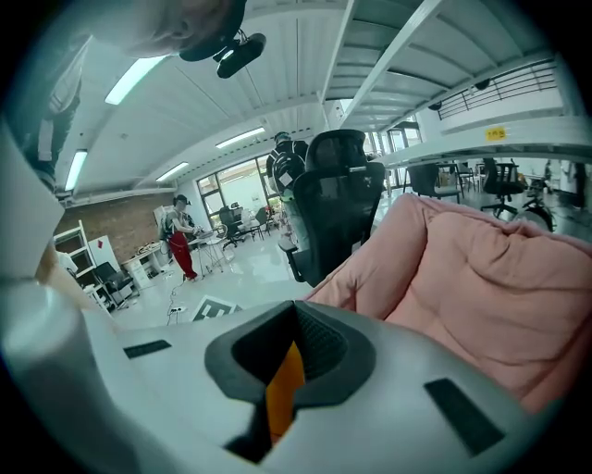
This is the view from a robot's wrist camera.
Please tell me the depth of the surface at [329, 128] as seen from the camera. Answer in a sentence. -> The surface at [329, 128] has a depth from the camera of 119.1 centimetres.
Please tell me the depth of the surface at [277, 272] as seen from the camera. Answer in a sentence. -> The surface at [277, 272] has a depth from the camera of 194.6 centimetres.
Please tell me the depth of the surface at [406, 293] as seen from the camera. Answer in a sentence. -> The surface at [406, 293] has a depth from the camera of 29.3 centimetres.
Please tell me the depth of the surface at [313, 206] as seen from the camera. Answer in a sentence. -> The surface at [313, 206] has a depth from the camera of 53.8 centimetres.
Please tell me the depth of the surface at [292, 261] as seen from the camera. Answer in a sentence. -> The surface at [292, 261] has a depth from the camera of 85.7 centimetres.
